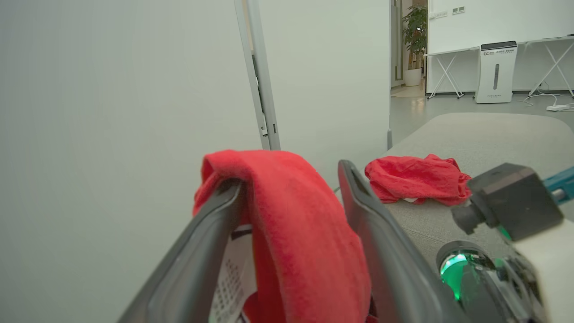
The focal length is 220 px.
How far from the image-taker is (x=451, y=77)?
11.029 ft

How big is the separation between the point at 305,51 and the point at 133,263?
872 millimetres

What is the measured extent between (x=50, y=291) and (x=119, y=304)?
0.158 m

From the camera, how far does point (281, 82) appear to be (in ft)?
2.619

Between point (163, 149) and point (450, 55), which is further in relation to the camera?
point (450, 55)

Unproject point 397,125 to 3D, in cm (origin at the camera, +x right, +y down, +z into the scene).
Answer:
(129.5, -35.1, 258.2)

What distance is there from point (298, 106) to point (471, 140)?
1.991ft

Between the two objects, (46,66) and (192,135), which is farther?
(192,135)

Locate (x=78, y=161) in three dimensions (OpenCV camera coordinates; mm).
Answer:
(-448, 14, 453)

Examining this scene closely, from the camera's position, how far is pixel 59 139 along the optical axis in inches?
16.77

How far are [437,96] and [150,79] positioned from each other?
14.157 feet

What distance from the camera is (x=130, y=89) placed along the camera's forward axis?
497 mm

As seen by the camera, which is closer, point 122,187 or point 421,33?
point 122,187

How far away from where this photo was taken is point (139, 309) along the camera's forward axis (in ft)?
0.162

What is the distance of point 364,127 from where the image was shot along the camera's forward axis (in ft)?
4.053

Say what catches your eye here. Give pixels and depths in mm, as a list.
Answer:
- grey seat (493, 134): 745 mm

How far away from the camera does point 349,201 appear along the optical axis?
0.090 metres

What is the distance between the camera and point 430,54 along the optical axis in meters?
3.369
